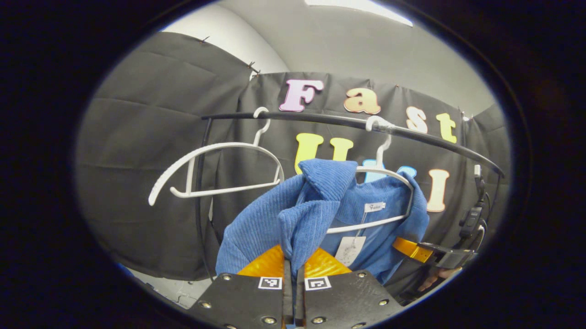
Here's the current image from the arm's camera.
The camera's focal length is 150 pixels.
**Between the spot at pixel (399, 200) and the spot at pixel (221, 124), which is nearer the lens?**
the spot at pixel (399, 200)

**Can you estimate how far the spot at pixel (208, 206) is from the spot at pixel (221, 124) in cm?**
68.2 centimeters

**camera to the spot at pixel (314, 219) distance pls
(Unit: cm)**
11.6 centimeters

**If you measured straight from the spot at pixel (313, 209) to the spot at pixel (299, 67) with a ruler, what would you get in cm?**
303.6 centimeters

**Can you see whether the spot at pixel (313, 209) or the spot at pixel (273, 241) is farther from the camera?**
the spot at pixel (273, 241)

